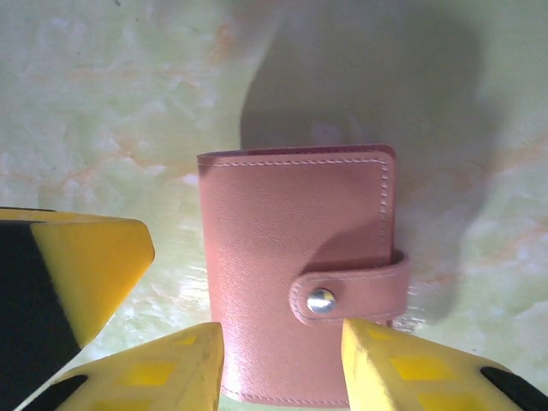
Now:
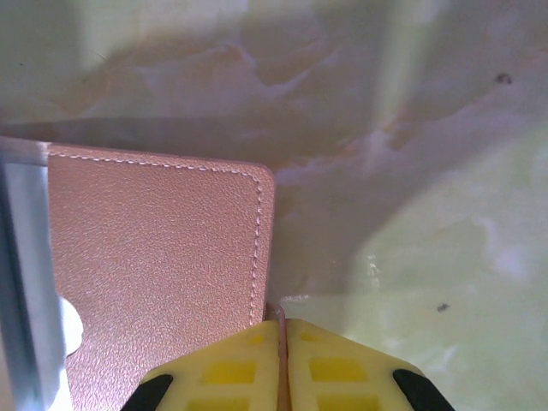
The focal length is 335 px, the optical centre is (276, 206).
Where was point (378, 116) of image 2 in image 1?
out of view
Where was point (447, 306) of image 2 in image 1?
out of view
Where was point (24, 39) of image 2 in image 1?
[473, 123]
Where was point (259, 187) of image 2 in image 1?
moved
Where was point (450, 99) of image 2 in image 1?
out of view
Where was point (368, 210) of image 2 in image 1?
out of view
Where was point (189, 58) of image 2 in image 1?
out of view
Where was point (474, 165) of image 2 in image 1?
out of view
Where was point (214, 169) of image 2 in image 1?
moved
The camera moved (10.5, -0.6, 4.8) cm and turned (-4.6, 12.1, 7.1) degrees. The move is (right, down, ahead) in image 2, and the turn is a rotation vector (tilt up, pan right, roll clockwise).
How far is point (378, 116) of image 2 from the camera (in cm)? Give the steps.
Same point in image 1: out of view, so can't triangulate
Estimated depth ≈ 9.1 cm
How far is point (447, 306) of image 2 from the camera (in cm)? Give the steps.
Same point in image 1: out of view, so can't triangulate
Estimated depth ≈ 11.1 cm
